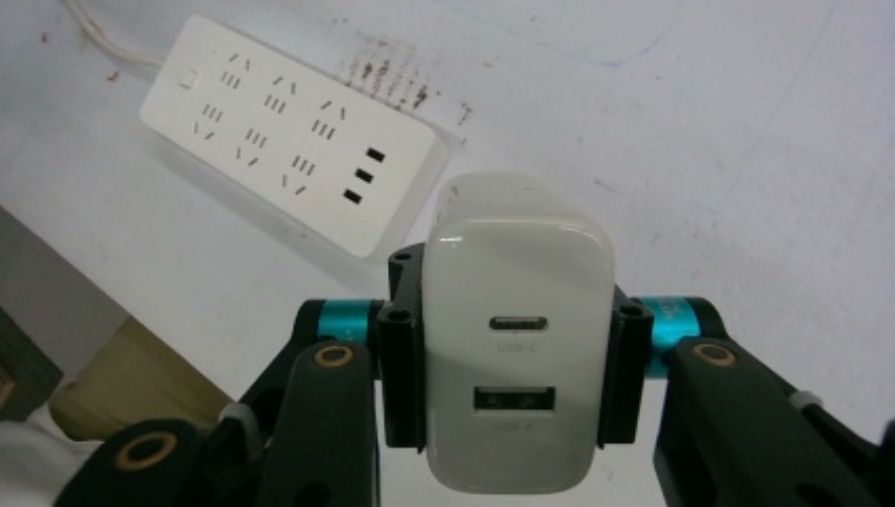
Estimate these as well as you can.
- If a person has spotted the white charger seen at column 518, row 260, is looking leftward in the picture the right advice for finding the power strip?
- Yes
- Scanning the image column by column from right to left, which do you reach first, the white charger or the power strip?
- The white charger
- Reading the image from its top edge downward, does the power strip come after the white charger?
- No
- Of the statements the white charger is nearer or the power strip is nearer, regarding closeness to the lens, which one holds?
- The white charger is nearer
